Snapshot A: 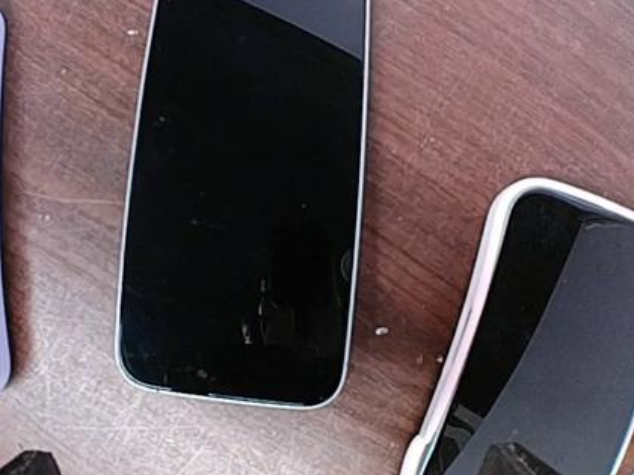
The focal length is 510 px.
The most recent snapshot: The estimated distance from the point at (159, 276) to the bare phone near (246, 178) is 4.0 cm.
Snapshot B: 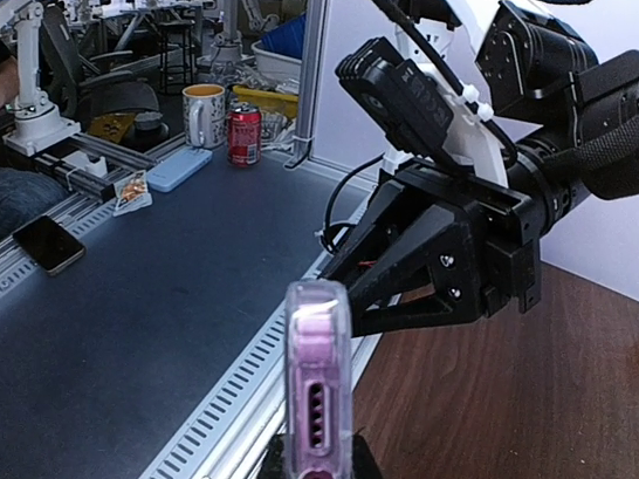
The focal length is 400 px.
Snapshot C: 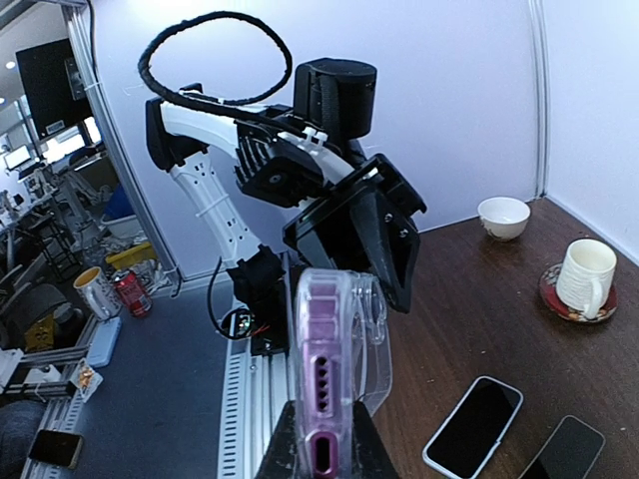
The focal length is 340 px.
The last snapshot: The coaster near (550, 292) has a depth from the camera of 49.8 cm.
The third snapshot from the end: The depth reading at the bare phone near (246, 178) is 15.2 cm.
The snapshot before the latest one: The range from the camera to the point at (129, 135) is 150.5 cm.
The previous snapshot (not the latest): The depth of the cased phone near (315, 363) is 5.9 cm.
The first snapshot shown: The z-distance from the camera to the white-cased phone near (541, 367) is 15.0 cm.
